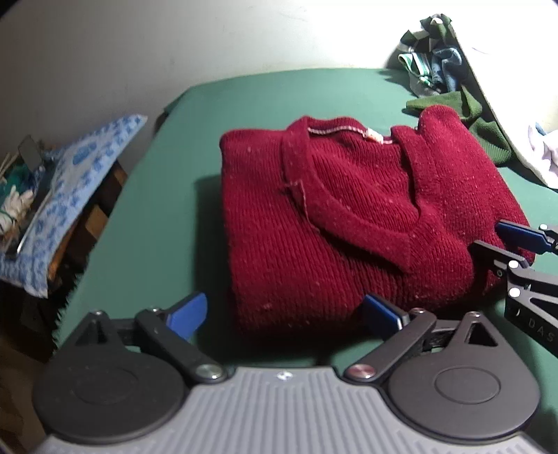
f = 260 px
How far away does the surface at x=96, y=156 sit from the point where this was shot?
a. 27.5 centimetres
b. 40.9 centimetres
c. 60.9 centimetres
b
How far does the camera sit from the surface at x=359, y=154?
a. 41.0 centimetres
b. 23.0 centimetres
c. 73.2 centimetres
b
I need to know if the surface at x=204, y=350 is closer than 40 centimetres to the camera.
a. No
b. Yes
b
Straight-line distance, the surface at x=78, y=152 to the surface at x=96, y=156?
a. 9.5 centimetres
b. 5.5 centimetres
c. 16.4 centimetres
a
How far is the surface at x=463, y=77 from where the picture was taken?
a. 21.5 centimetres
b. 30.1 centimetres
b
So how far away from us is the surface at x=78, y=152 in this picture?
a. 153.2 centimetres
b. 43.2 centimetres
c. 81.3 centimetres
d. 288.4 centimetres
b
